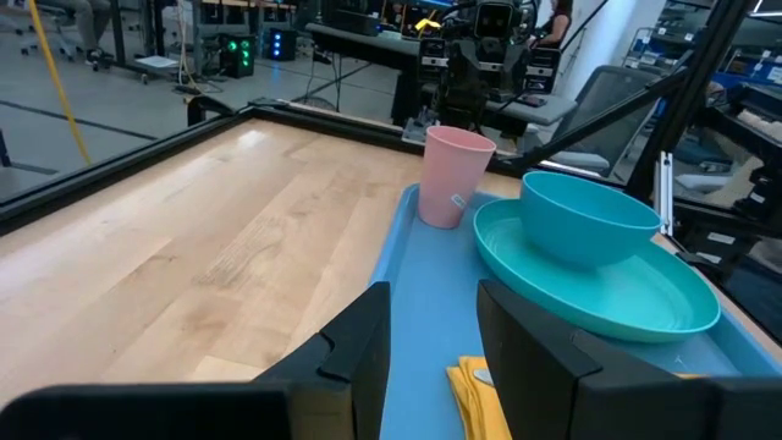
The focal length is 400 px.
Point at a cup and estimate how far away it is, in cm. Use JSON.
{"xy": [457, 152], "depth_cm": 42.8}
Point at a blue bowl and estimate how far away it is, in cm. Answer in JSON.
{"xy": [590, 225], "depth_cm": 38.0}
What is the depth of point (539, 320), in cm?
7.8
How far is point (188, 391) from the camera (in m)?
0.035
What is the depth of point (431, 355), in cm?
30.4
